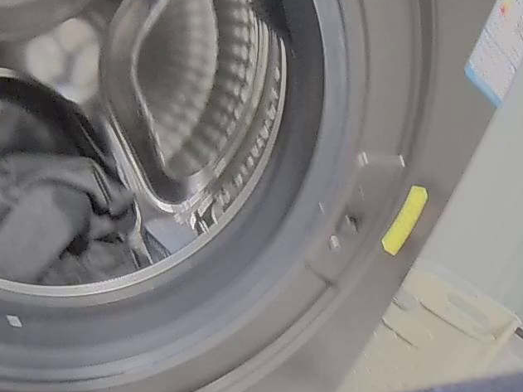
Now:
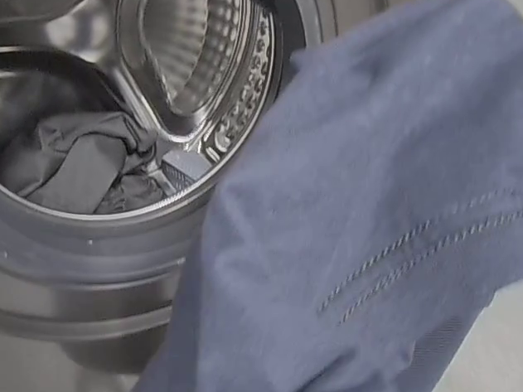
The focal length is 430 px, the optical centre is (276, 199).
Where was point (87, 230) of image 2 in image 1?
[6, 303]
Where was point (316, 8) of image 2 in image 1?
[341, 22]
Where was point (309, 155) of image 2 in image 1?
moved
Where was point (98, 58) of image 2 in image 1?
[82, 99]
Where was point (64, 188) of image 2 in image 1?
[4, 244]
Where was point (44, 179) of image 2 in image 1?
out of view
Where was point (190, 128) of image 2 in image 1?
[183, 194]
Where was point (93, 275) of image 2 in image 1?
[0, 366]
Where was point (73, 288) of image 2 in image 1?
out of view
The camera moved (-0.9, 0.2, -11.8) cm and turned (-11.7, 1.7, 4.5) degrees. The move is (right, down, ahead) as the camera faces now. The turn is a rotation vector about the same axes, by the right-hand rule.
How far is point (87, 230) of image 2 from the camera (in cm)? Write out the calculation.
In image 1: (6, 303)
Lens distortion: too large to triangulate
Depth ≈ 39.1 cm
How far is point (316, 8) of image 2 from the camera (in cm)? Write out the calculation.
In image 1: (341, 22)
Lens distortion: too large to triangulate
Depth ≈ 33.7 cm
